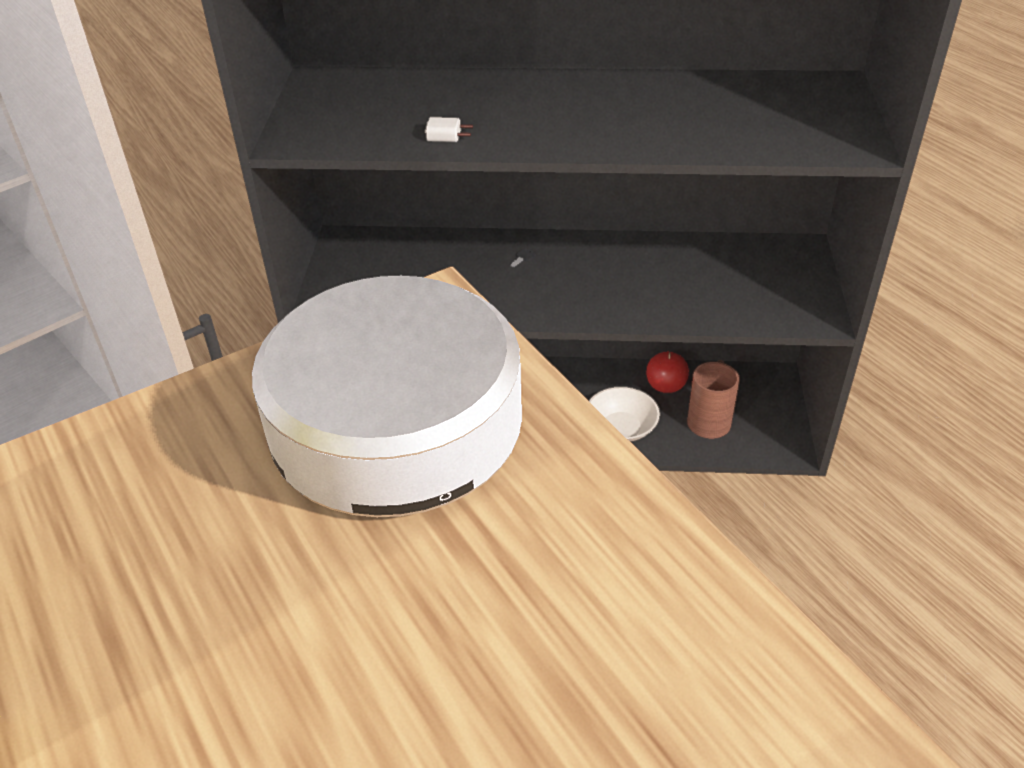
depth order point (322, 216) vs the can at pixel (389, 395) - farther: point (322, 216)
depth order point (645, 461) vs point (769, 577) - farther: point (769, 577)
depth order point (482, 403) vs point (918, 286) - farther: point (918, 286)
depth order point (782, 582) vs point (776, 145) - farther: point (782, 582)
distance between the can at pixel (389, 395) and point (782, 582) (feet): 3.7
